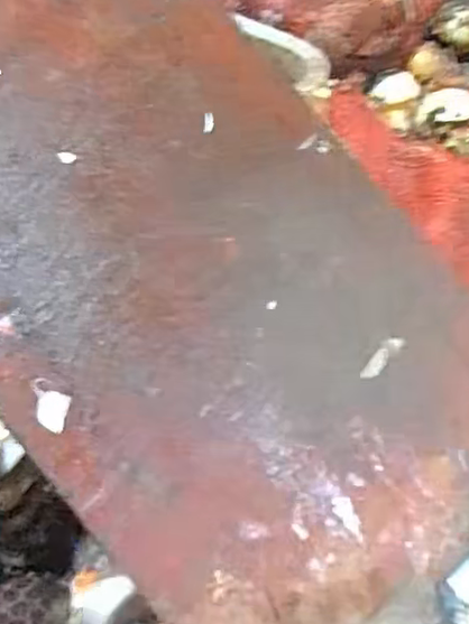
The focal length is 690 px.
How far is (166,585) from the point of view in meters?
0.400

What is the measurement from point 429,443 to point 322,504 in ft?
0.291

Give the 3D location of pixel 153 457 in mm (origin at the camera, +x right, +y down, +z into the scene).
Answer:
(-49, 85, 410)

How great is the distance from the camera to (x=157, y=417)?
416mm

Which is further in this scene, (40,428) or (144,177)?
(144,177)

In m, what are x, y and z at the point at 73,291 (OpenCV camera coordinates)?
(-0.098, -0.012, 0.411)

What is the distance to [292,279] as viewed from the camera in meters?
0.466

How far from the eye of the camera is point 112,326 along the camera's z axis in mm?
415

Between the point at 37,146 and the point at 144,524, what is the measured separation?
0.237 metres

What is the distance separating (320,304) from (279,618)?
0.624 ft

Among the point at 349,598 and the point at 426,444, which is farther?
the point at 426,444

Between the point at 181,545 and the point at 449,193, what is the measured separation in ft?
1.680

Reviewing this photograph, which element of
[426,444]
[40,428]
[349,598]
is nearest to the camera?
[40,428]

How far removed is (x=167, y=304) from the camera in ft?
1.419

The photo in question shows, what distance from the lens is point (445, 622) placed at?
0.433 meters

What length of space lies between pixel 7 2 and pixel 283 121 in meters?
0.205

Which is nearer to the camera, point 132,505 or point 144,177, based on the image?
point 132,505

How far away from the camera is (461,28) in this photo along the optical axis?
107.4 centimetres

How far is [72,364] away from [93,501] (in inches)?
3.06

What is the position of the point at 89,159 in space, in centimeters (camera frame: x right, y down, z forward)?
(-9.3, -9.7, 42.9)

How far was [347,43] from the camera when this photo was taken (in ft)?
2.943

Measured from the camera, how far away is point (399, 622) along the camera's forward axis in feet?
1.281

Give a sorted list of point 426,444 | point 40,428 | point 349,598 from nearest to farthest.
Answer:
1. point 40,428
2. point 349,598
3. point 426,444
